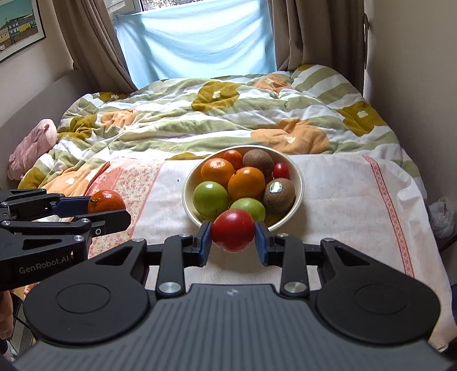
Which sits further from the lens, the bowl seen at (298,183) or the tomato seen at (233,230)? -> bowl
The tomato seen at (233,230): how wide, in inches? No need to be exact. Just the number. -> 1
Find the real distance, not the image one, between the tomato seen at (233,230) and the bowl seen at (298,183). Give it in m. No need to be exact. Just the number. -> 0.23
